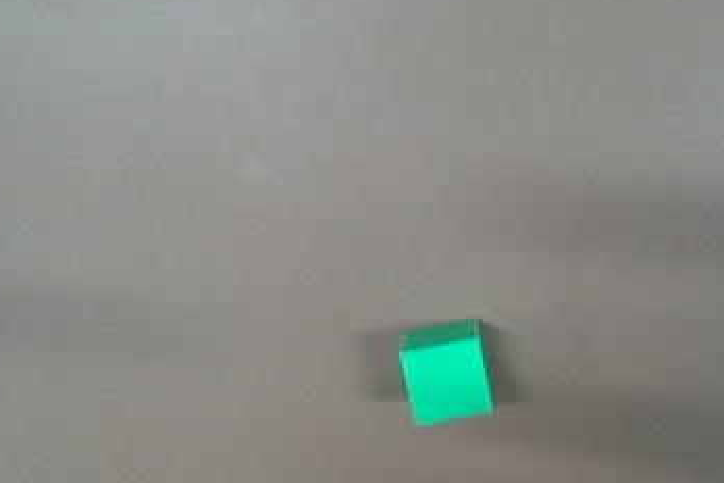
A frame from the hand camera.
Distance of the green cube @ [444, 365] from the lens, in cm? 35.2
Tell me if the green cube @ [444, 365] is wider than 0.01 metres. Yes
